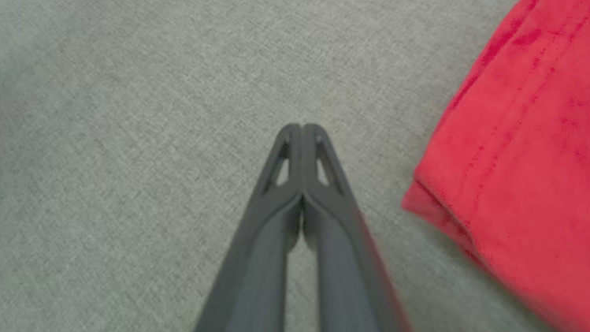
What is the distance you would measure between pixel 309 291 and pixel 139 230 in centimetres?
7.6

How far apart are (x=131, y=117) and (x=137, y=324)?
93 millimetres

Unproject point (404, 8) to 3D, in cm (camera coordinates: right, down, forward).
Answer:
(5.7, -8.2, 19.0)

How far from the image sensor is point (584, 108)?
0.109 meters

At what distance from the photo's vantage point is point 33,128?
204mm

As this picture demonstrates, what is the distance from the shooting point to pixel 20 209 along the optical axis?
0.187 m

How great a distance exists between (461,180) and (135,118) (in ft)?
0.500

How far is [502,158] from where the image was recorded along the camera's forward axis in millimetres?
106

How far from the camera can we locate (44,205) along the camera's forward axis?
18.4 cm

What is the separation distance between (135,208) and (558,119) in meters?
0.161

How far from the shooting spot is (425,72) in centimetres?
17.1

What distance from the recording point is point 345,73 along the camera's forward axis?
17.8cm

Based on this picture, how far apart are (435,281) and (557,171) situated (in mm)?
55

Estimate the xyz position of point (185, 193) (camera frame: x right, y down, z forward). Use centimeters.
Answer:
(-4.7, 1.1, 16.9)

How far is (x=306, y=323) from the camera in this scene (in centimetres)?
13.8

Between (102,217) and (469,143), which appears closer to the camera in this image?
(469,143)

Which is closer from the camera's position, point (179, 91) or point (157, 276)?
point (157, 276)

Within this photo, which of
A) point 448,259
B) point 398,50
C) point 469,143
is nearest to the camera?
point 469,143

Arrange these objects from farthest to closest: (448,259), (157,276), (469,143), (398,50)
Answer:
(398,50) > (157,276) > (448,259) > (469,143)

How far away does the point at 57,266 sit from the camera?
0.171 m

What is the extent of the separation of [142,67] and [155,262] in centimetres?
10.3

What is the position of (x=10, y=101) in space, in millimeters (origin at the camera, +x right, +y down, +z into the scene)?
(-161, -37, 217)

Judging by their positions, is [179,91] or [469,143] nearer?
[469,143]
